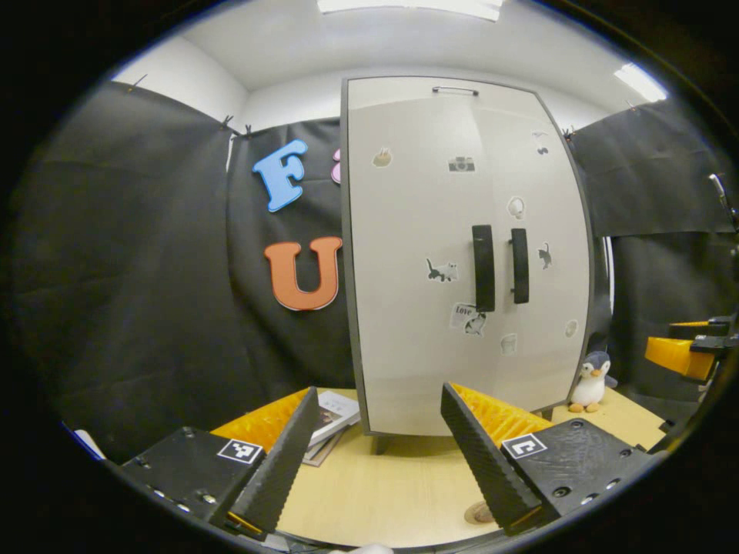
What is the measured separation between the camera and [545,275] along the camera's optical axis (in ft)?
1.175

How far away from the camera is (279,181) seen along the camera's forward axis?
2.954 feet

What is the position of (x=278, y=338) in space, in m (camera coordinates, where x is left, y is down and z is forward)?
(0.381, 0.286, 0.945)

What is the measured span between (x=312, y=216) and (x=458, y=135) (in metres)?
0.684

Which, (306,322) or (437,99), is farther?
(306,322)

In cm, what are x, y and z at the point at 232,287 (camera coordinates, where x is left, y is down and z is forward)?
(57.6, 4.7, 91.6)

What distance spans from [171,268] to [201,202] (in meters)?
0.290

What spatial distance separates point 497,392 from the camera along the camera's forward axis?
0.381 meters

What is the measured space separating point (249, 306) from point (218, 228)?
0.382 meters

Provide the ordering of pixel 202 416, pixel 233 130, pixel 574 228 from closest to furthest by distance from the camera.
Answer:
1. pixel 574 228
2. pixel 202 416
3. pixel 233 130

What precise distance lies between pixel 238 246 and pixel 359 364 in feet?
2.558

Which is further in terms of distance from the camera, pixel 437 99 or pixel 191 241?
pixel 191 241

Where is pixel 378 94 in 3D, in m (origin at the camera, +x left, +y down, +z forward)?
(-0.013, -0.442, 0.385)

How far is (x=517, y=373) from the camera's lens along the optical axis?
0.376 meters

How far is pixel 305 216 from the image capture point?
3.018ft

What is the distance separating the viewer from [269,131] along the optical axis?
0.875m

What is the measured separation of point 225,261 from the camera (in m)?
0.827

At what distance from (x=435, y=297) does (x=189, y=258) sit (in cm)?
75.8

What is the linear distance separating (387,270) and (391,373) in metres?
0.207

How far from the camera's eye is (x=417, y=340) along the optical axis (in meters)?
0.390

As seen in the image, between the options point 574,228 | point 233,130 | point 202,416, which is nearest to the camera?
point 574,228

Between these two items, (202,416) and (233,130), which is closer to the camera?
(202,416)

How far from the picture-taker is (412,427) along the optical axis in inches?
16.17
